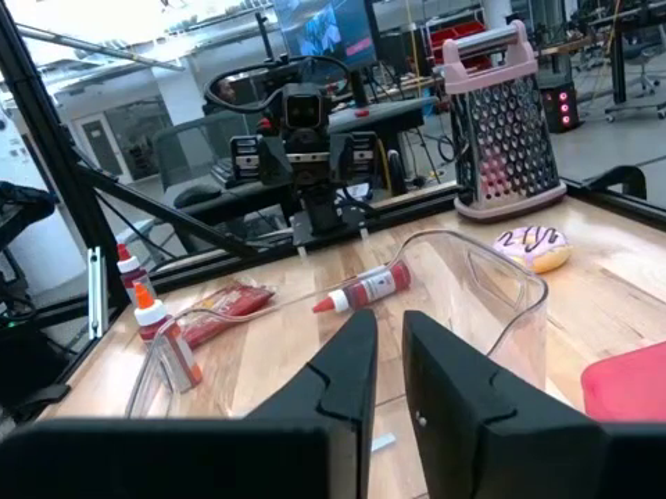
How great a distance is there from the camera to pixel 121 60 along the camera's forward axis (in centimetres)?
404.7

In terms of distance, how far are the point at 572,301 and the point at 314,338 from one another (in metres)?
0.26

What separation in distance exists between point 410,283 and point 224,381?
242 mm

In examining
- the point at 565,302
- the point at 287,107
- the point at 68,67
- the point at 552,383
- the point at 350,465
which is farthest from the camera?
the point at 68,67

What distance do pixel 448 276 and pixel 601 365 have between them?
0.30 metres

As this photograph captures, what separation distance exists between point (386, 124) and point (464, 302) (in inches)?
32.30

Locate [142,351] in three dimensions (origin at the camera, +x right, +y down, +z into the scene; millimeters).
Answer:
(-246, 132, 586)

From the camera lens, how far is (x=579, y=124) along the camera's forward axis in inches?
177.51

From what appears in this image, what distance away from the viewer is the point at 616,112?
177.37 inches

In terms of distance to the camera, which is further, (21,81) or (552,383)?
(21,81)

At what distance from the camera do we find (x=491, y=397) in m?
0.06

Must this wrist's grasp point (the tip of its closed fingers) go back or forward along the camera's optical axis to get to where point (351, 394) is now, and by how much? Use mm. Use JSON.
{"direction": "back", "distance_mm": 43}

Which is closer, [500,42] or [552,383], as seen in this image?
[552,383]

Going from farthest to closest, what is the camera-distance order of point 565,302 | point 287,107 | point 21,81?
1. point 21,81
2. point 287,107
3. point 565,302

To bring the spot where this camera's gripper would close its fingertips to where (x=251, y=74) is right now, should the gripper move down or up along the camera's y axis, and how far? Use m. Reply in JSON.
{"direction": "up", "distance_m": 0.255}

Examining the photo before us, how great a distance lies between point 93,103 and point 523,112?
4349 mm

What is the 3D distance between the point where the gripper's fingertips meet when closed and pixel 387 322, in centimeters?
37.8

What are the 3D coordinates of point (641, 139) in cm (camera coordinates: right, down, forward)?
(260.1, -92.9, 367.4)

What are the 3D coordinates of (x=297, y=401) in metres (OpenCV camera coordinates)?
(-0.005, 0.022, 0.064)

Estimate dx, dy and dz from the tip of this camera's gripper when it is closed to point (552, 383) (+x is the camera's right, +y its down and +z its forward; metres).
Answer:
(0.151, 0.081, 0.221)

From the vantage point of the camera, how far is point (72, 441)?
1.40 inches

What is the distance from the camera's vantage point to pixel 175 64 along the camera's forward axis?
13.771ft

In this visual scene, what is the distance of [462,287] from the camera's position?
50.0cm

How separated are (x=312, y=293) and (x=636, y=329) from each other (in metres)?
0.37

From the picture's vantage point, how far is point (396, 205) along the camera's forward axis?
811 millimetres

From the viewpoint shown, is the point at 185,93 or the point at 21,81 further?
the point at 185,93

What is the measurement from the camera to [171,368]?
44.7cm
